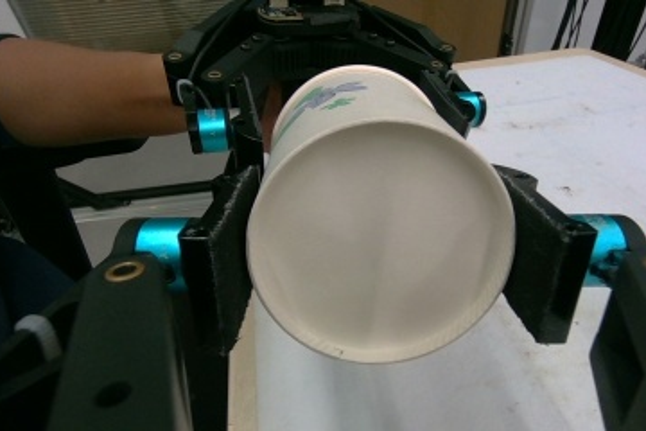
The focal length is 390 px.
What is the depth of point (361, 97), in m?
0.089
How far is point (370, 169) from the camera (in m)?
0.076
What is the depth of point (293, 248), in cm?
8.2
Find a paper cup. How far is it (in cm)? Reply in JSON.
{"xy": [379, 230], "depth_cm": 8.1}
